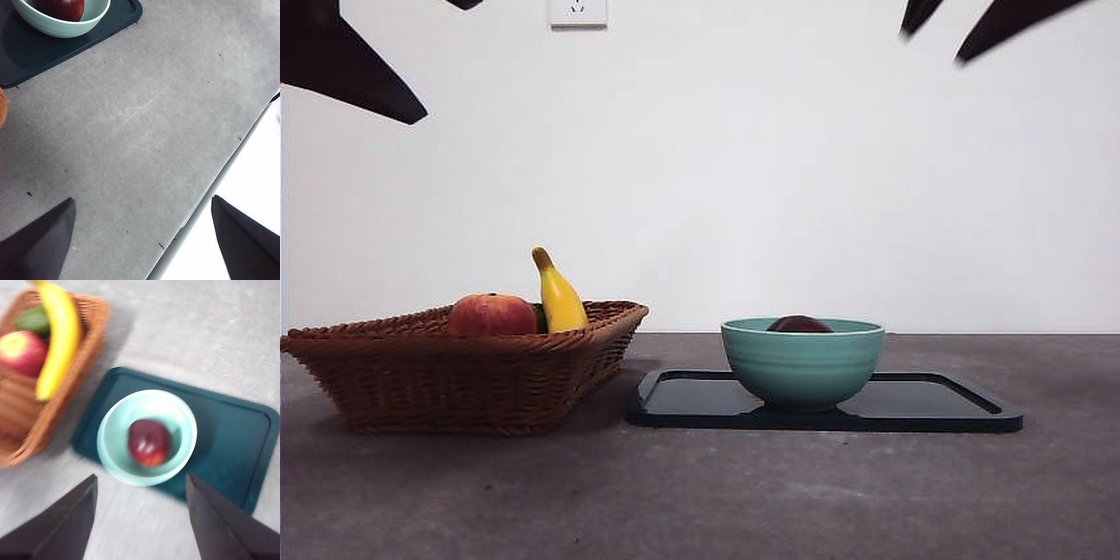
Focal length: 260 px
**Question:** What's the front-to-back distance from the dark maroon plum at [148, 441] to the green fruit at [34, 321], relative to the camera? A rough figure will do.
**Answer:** 11 cm

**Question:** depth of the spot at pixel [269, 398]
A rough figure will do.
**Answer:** 36 cm

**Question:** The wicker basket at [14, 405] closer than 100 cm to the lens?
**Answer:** yes

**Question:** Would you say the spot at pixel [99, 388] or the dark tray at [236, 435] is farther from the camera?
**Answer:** the spot at pixel [99, 388]

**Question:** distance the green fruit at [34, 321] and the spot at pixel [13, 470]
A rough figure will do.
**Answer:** 24 cm

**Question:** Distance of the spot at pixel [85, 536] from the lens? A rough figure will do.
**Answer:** 10 cm

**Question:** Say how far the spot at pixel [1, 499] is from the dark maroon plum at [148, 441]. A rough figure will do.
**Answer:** 25 cm

